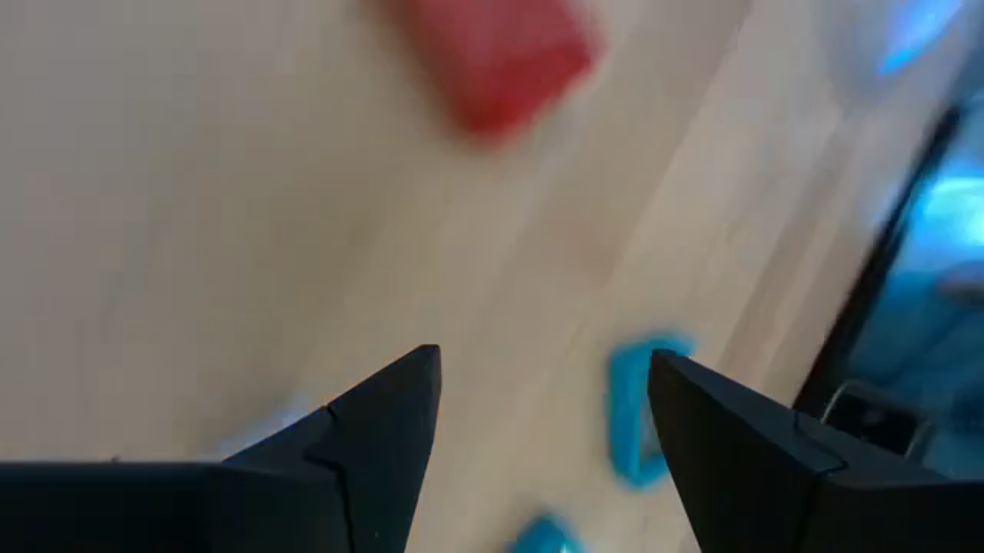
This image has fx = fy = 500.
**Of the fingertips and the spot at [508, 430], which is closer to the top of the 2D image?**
the fingertips

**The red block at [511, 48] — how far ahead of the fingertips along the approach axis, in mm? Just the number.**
42

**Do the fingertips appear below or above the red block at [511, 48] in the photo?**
below

